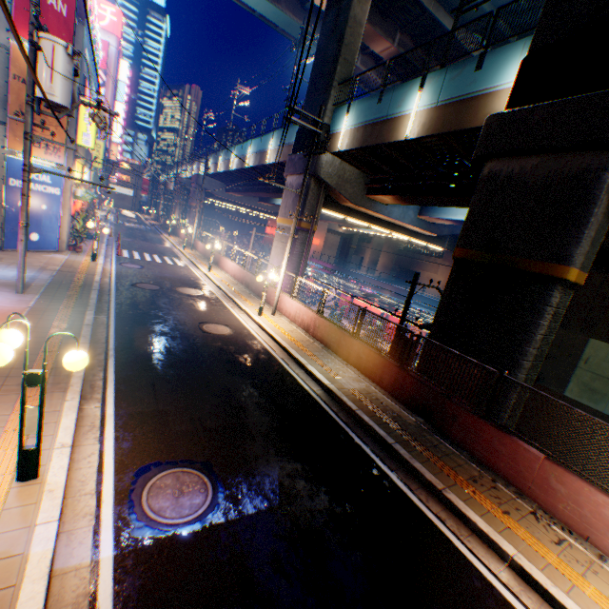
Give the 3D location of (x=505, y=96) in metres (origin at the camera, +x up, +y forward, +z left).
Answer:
(6.82, 9.98, -6.60)

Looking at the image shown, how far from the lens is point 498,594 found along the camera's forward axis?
4578 mm

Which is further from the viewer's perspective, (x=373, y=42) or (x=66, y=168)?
(x=373, y=42)

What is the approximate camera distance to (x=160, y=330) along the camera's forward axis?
10.9 m

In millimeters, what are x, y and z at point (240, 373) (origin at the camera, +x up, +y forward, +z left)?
(-2097, 9258, 1953)

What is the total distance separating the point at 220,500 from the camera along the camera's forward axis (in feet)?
16.2

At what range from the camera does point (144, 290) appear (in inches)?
592

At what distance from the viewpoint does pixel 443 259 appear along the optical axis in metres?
56.7

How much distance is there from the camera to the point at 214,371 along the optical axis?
29.5 feet

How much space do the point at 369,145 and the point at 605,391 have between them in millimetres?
15811

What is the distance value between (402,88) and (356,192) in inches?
261

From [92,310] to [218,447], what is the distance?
25.1ft

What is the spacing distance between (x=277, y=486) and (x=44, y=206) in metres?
18.7

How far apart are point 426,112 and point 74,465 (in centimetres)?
1564

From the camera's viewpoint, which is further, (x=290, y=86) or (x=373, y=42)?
(x=373, y=42)

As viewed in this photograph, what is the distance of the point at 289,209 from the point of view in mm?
19969

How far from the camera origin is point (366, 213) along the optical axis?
2231 centimetres

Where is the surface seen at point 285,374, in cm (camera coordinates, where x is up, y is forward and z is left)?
(-229, 996, 61)

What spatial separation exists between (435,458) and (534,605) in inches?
109

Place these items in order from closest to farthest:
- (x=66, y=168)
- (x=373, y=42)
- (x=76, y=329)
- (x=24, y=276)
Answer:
(x=76, y=329)
(x=24, y=276)
(x=66, y=168)
(x=373, y=42)

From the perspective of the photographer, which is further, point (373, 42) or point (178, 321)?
point (373, 42)

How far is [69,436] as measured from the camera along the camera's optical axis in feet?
17.0

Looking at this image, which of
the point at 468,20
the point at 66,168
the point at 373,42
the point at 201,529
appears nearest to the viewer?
the point at 201,529
